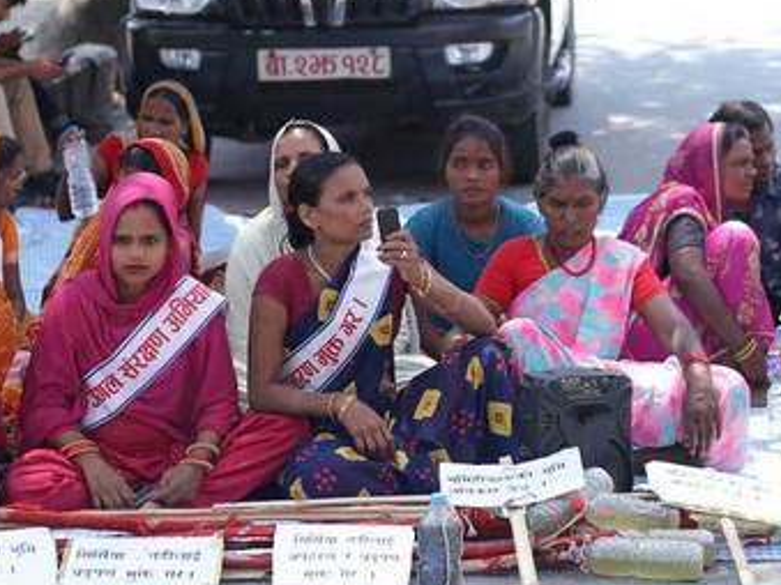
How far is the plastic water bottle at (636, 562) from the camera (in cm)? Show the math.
Opposite edges: (580, 551), (707, 563)
True size ~ 28.4 cm
Apparent size = sqrt((707 - 580)**2 + (563 - 551)**2) = 128 px
Focal length ~ 2650 px
Distance from the camera = focal length * true size / apparent size = 2650 * 28.4 / 128 = 588.0 cm
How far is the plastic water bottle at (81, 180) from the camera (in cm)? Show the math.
Opposite edges: (71, 126), (80, 221)
True size ~ 35.5 cm
Apparent size = sqrt((80 - 71)**2 + (221 - 126)**2) = 95 px
Distance from the camera = focal length * true size / apparent size = 2650 * 35.5 / 95 = 990.3 cm
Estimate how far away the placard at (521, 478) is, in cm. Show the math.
Opposite edges: (440, 491), (584, 472)
True size ~ 34.2 cm
Apparent size = sqrt((584 - 440)**2 + (491 - 472)**2) = 145 px
Distance from the camera = focal length * true size / apparent size = 2650 * 34.2 / 145 = 625.0 cm
